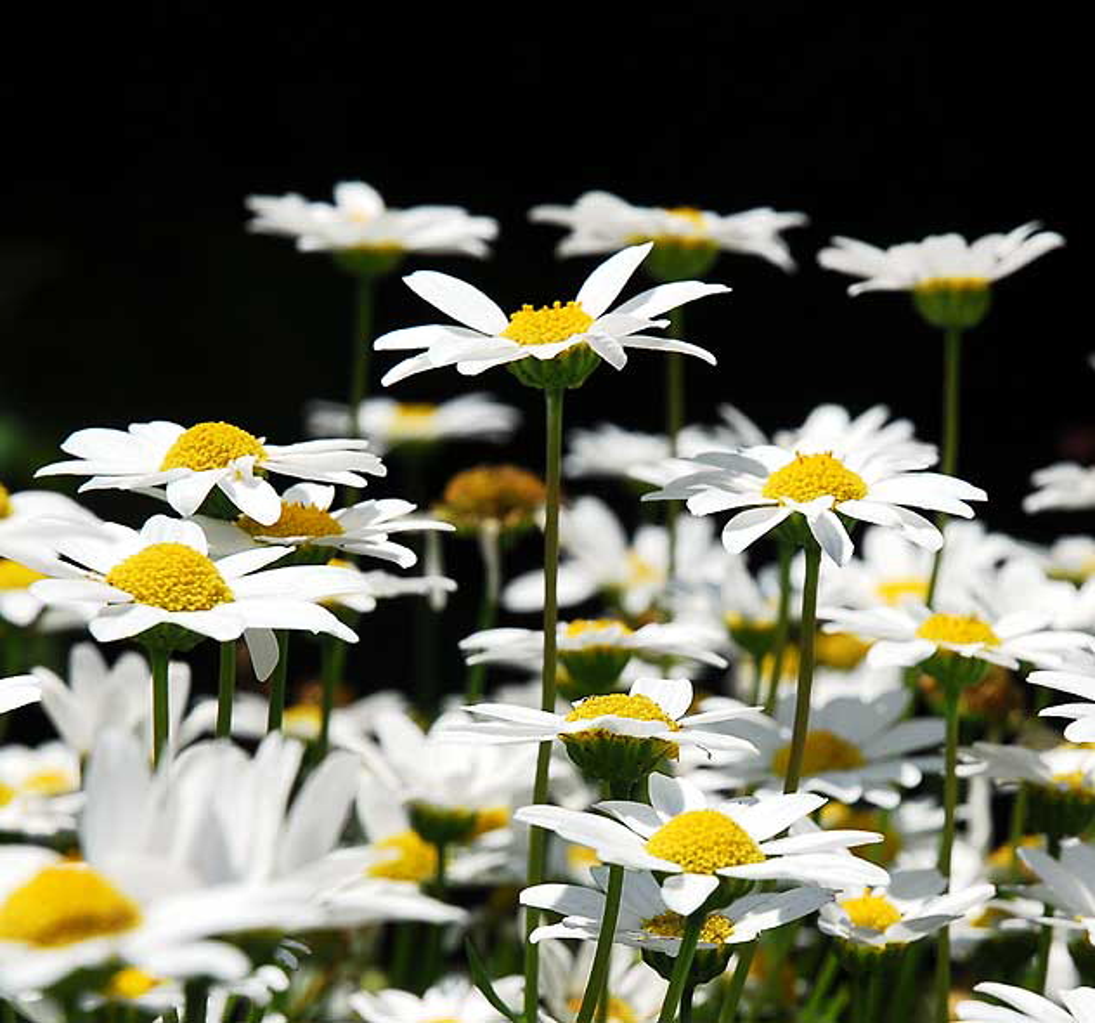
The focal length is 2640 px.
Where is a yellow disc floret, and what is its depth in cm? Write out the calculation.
Position in the image: (170, 578)
Edge pixels: (111, 569), (231, 592)
Span in the image = sqrt((231 - 111)**2 + (592 - 569)**2) = 122 px
Physical span ~ 1.4 cm
Distance from the camera = focal length * physical span / span in the image = 2640 * 1.4 / 122 = 30.3 cm
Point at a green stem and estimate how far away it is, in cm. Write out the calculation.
Position in the image: (948, 436)
Edge pixels: (931, 605), (955, 328)
Span in the image = sqrt((955 - 931)**2 + (605 - 328)**2) = 278 px
Physical span ~ 4.2 cm
Distance from the camera = focal length * physical span / span in the image = 2640 * 4.2 / 278 = 39.9 cm
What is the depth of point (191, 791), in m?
0.25
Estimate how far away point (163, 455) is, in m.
0.34
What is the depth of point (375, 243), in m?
0.45
